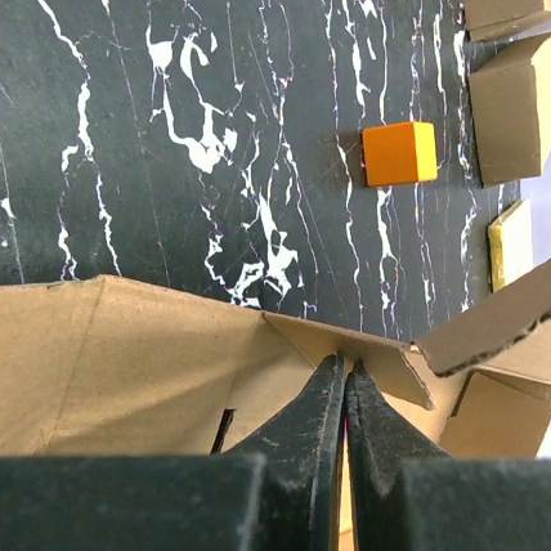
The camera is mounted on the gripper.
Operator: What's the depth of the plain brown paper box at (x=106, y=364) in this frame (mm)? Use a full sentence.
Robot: The camera sees the plain brown paper box at (x=106, y=364) at a depth of 121 mm.
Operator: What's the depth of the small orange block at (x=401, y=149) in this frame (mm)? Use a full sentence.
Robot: The camera sees the small orange block at (x=401, y=149) at a depth of 247 mm.
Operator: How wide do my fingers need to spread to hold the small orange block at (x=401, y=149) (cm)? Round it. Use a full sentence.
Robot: The span of the small orange block at (x=401, y=149) from edge to edge is 4 cm.
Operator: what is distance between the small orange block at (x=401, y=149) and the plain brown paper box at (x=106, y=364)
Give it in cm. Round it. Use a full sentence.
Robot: The distance separating the small orange block at (x=401, y=149) and the plain brown paper box at (x=106, y=364) is roughly 18 cm.
